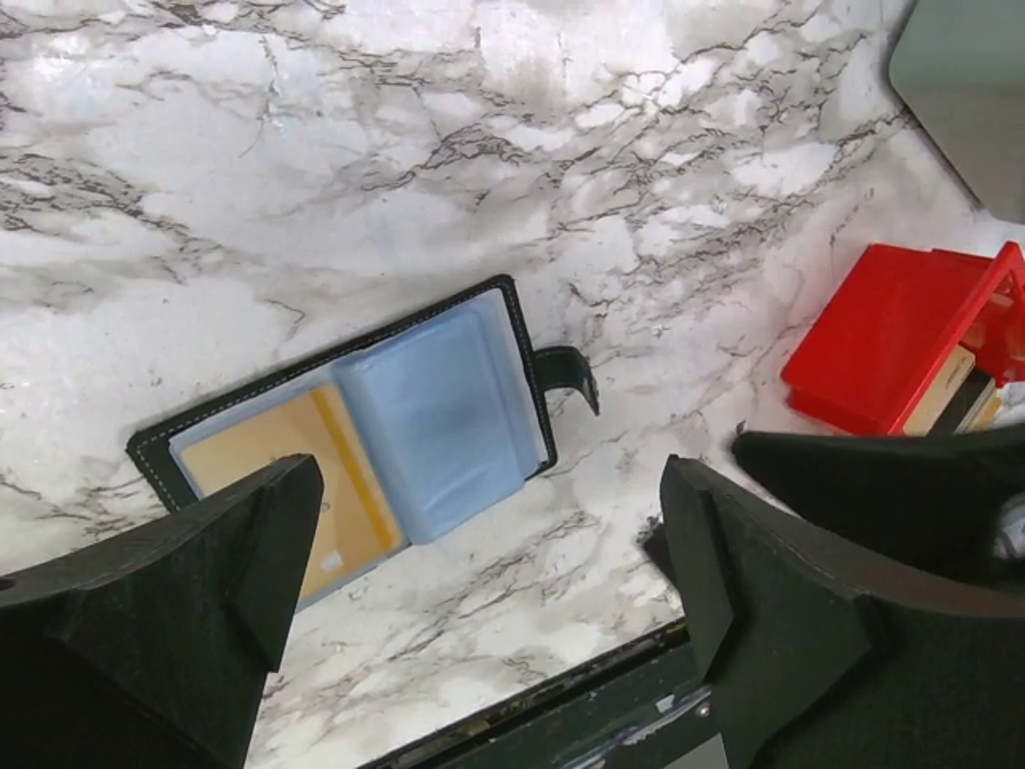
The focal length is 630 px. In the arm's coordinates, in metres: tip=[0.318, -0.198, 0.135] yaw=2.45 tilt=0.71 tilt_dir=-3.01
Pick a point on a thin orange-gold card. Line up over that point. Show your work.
Thin orange-gold card: at (357, 529)
Spot straight below the gripper: (348, 344)
Offset right in the image: about -0.005 m
Offset up in the image: about -0.080 m
Image right, in the arm's axes = (cos(yaw), sin(yaw)) = (cos(2.45), sin(2.45)) = (-0.770, 0.638)
Image up, in the arm's axes = (-sin(yaw), cos(yaw)) = (-0.638, -0.770)
Move = offset right * image right + offset up * image up = -0.005 * (-0.770, 0.638) + (-0.080) * (-0.638, -0.770) = (0.055, 0.058) m
Goal = tip + move = (0.318, -0.198) + (0.055, 0.058) = (0.373, -0.140) m
Length of the move = sqrt(0.055^2 + 0.058^2) = 0.080 m
Lined up already (within 0.02 m)? 0.080 >= 0.02, so no
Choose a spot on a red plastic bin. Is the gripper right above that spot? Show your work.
Red plastic bin: at (905, 305)
Spot straight below the gripper: (348, 344)
Offset right in the image: about 0.299 m
Offset up in the image: about -0.011 m (measured parallel to the ground, though from here the point appears above the landing spot)
Image right, in the arm's axes = (cos(yaw), sin(yaw)) = (cos(2.45), sin(2.45)) = (-0.770, 0.638)
Image up, in the arm's axes = (-sin(yaw), cos(yaw)) = (-0.638, -0.770)
Move = offset right * image right + offset up * image up = 0.299 * (-0.770, 0.638) + (-0.011) * (-0.638, -0.770) = (-0.223, 0.199) m
Goal = tip + move = (0.318, -0.198) + (-0.223, 0.199) = (0.095, 0.001) m
Length of the move = sqrt((-0.223)^2 + 0.199^2) = 0.299 m
Lined up (within 0.02 m)? 0.299 >= 0.02, so no
